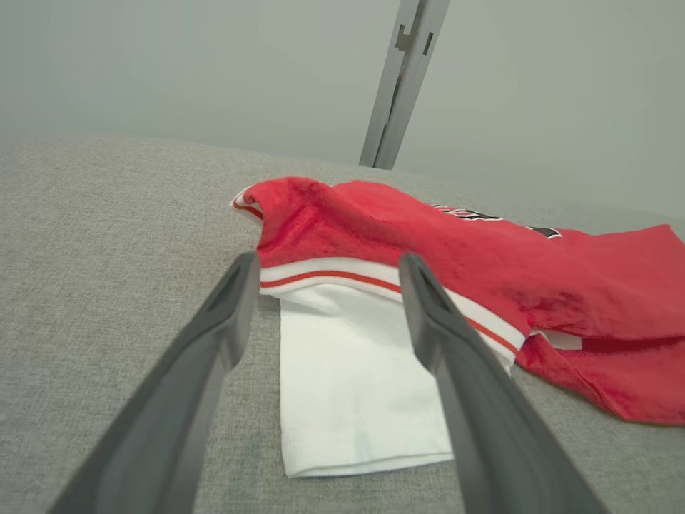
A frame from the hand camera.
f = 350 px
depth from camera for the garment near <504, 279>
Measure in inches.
8.0 in
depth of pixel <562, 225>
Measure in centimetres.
39.3 cm
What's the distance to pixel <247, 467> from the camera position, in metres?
0.149 m
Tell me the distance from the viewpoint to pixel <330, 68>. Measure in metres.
0.602 m
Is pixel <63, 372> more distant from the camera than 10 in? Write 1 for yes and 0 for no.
0
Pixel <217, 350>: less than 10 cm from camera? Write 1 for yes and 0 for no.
1
